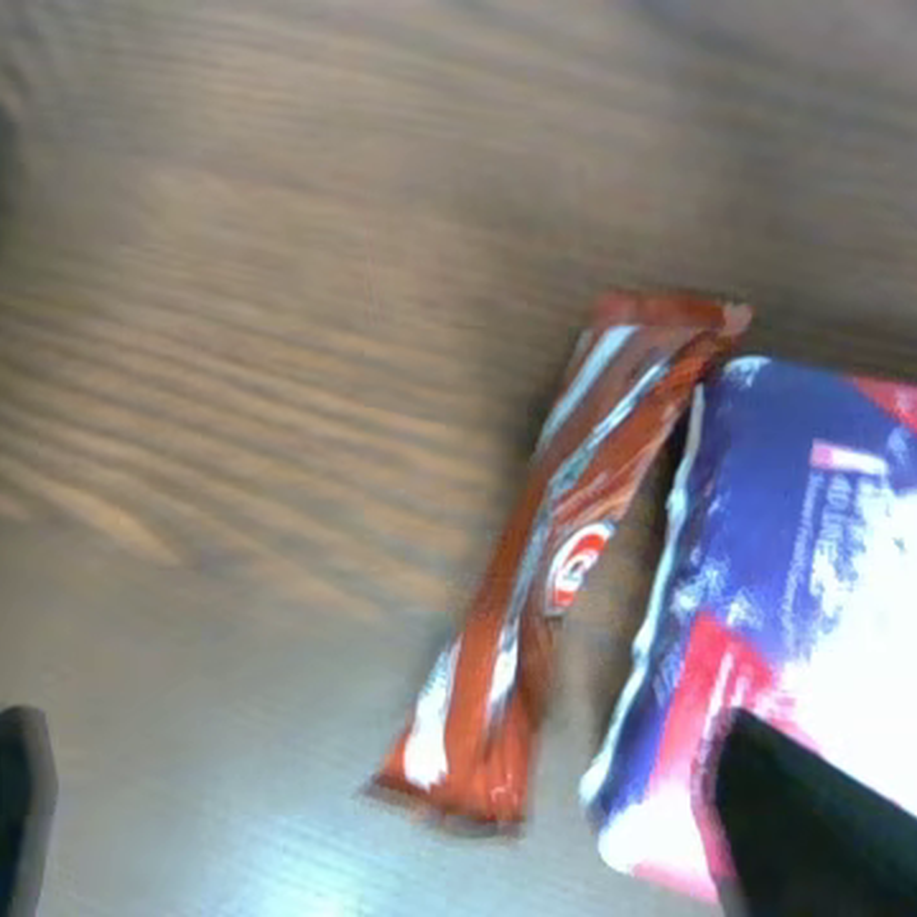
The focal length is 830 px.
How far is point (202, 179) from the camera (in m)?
0.32
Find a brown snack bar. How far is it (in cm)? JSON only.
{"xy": [655, 340], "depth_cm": 24.4}
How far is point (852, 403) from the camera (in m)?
0.20
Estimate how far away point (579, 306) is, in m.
0.28
